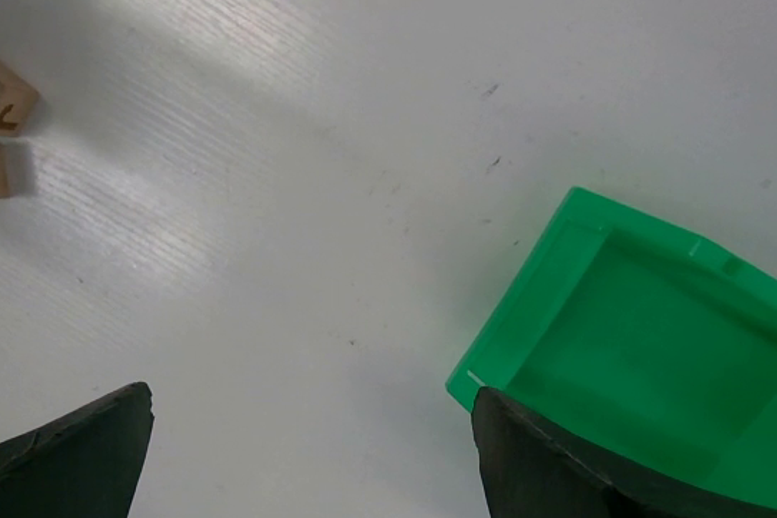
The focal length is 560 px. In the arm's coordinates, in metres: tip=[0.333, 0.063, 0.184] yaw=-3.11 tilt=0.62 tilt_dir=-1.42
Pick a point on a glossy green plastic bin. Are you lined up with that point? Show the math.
Glossy green plastic bin: pixel (631, 331)
Where the gripper would land, going straight down: (352, 280)
Gap right in the picture ≈ 0.154 m
Gap up in the picture ≈ -0.027 m
Picture right, in the arm's axes = (cos(yaw), sin(yaw)) = (cos(-3.11), sin(-3.11)) = (-1.000, -0.032)
Picture up, in the arm's axes = (-sin(yaw), cos(yaw)) = (0.032, -1.000)
Move = gap right * picture right + gap up * picture up = 0.154 * (-1.000, -0.032) + (-0.027) * (0.032, -1.000) = (-0.155, 0.022) m
Target = tip + move = (0.333, 0.063) + (-0.155, 0.022) = (0.178, 0.085) m
Length of the move = sqrt((-0.155)^2 + 0.022^2) = 0.157 m
Lined up (within 0.02 m)? 0.157 >= 0.02, so no
